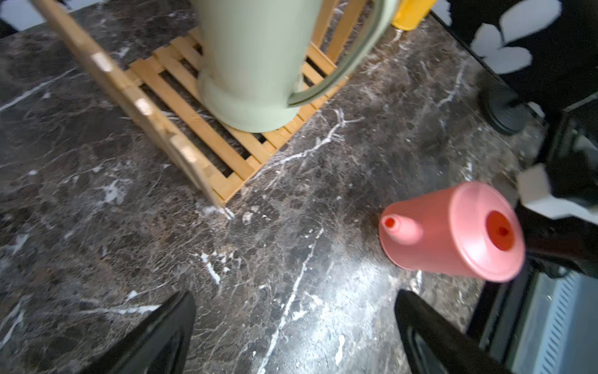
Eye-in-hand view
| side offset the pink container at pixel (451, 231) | right by 6.1 in |
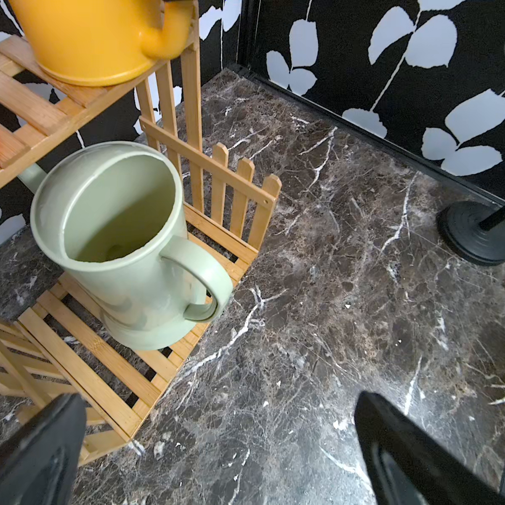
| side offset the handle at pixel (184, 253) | left by 1.0 in |
